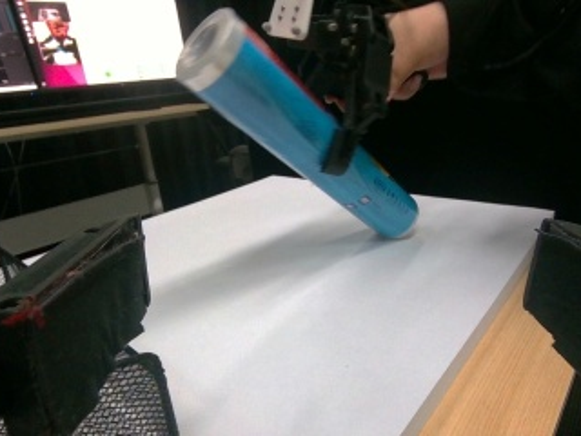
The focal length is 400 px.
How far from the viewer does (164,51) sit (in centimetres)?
189.0

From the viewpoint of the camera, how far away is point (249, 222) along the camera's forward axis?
0.570 metres

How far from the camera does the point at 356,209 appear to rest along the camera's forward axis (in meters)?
0.418

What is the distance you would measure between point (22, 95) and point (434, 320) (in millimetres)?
1886

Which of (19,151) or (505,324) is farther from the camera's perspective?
(19,151)

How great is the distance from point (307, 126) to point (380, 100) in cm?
6.1

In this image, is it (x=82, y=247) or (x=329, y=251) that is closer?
(x=82, y=247)

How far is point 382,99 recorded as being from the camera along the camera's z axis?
0.311 m

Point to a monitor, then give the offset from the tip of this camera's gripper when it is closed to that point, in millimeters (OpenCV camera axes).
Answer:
[51,42], offset (-985, -723, 1505)

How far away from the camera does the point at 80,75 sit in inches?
66.83

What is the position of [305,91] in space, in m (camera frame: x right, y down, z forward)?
(0.013, -0.103, 0.321)

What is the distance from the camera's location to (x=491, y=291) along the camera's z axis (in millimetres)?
338

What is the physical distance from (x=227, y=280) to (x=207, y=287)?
2.2 cm

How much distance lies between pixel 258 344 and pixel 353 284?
0.116 m

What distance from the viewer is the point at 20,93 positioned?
1.622 metres

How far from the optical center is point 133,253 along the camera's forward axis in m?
0.087

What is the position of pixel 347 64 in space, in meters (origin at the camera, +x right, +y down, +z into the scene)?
(0.047, -0.126, 0.322)

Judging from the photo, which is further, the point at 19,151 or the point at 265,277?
the point at 19,151
